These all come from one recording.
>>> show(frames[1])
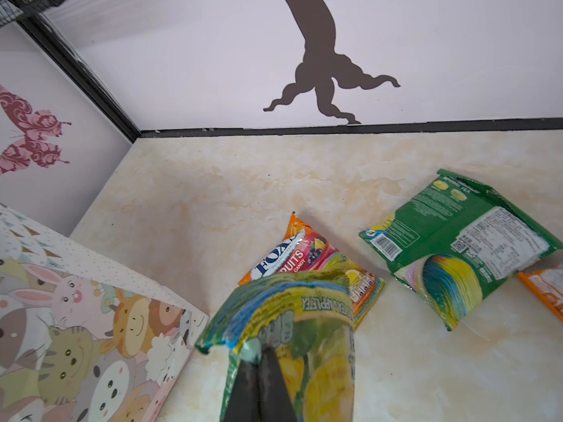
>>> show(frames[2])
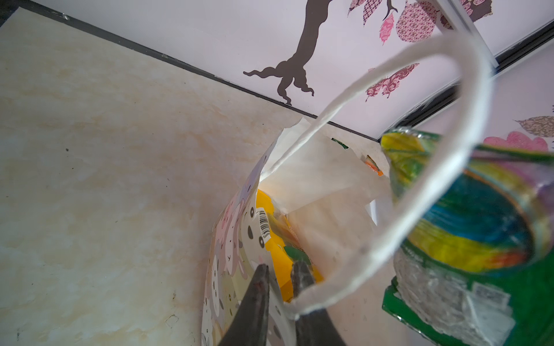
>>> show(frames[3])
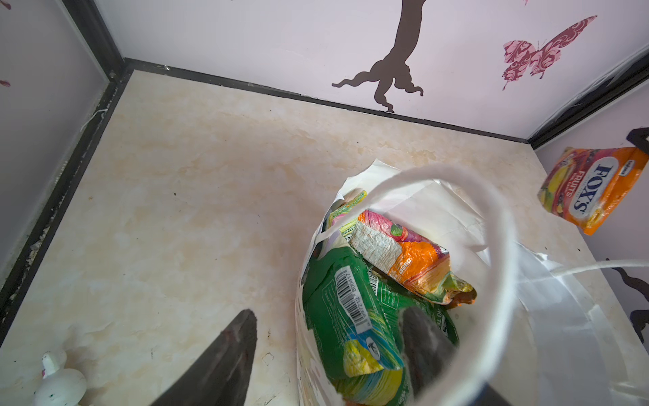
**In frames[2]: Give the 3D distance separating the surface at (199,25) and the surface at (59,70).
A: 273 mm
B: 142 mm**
A: 273 mm

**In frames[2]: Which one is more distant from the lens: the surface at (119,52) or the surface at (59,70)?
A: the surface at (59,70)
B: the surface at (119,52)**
B: the surface at (119,52)

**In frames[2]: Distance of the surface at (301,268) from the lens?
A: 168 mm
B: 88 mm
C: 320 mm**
B: 88 mm

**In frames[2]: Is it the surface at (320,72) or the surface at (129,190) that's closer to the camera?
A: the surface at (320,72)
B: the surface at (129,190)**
B: the surface at (129,190)

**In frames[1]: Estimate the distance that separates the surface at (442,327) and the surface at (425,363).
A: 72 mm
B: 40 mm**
B: 40 mm

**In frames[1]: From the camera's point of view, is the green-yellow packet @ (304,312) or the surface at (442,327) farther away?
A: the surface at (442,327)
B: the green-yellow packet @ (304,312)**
A: the surface at (442,327)

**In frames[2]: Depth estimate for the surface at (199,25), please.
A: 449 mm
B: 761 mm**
A: 449 mm

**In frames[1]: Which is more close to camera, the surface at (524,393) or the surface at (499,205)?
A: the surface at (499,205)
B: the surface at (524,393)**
B: the surface at (524,393)

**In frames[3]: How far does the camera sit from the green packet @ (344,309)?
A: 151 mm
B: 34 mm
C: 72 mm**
A: 151 mm

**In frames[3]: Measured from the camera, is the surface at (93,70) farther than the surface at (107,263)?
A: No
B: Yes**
B: Yes

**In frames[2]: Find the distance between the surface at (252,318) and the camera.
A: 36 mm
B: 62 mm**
B: 62 mm

